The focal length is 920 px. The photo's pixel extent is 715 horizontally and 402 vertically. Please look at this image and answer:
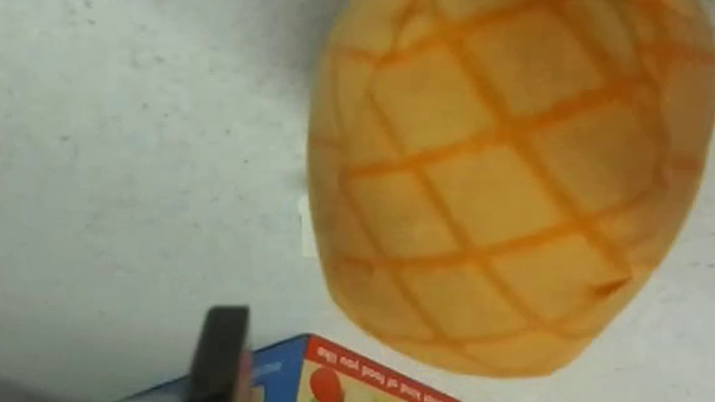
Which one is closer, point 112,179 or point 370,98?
point 370,98

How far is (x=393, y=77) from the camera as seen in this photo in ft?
0.563

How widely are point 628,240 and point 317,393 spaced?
0.248 m

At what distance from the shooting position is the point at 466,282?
0.576 feet

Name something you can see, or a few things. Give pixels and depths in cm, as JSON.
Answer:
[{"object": "pineapple", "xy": [511, 159], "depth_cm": 16.5}]

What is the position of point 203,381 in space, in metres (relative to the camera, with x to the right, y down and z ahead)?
(-0.022, 0.026, 0.129)

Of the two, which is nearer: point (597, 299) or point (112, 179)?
point (597, 299)

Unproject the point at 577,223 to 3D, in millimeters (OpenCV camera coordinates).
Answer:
(39, 4, 167)

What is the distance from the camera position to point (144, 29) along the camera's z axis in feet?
0.778

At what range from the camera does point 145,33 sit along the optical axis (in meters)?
0.238

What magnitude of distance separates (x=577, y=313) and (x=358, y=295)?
0.145 ft

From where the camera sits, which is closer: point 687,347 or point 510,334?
point 510,334

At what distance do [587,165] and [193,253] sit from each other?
20.6 cm

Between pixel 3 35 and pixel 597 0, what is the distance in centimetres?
16.1

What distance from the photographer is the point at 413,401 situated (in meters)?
0.426

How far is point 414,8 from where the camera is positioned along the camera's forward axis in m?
0.171

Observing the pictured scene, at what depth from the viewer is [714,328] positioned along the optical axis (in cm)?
33.5

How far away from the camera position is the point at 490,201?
0.551 ft
